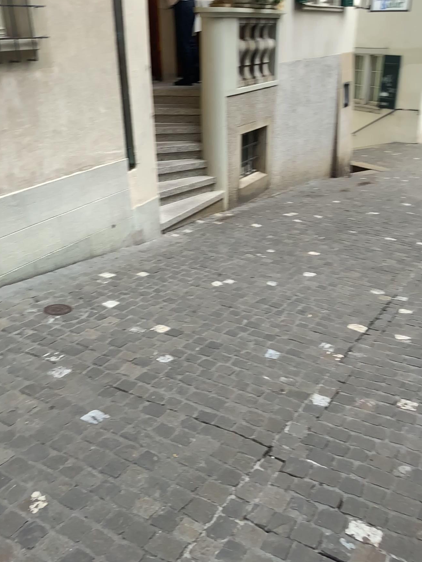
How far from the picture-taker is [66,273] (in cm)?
405

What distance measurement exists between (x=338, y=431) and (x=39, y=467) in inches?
52.5

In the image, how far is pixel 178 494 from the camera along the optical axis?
6.50 feet

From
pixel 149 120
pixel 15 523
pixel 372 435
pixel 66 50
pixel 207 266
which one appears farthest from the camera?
pixel 149 120

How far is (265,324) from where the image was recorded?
3.47 m

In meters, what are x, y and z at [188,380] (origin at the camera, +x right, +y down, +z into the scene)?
(-0.12, 0.53, 2.74)

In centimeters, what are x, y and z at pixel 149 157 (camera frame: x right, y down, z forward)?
(-58, -117, 484)

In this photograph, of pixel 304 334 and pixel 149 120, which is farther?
pixel 149 120

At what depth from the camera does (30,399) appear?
2.47 metres

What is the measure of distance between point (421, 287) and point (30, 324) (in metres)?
3.14

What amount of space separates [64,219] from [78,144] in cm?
60

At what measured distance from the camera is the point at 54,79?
12.3 ft

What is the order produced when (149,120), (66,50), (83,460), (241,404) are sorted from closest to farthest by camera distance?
(83,460)
(241,404)
(66,50)
(149,120)

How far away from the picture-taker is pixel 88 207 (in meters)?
4.31

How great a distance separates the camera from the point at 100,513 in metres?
1.87

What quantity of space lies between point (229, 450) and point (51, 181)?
8.49ft

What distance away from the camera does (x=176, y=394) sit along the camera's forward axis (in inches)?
103

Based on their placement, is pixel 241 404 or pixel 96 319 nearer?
pixel 241 404

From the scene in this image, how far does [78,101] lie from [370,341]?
2791 mm

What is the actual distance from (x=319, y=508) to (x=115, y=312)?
1.98 meters

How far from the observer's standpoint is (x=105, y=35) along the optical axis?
4.08m

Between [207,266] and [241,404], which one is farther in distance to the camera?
[207,266]

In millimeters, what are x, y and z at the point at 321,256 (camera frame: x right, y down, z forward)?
(1068, -237, 4939)
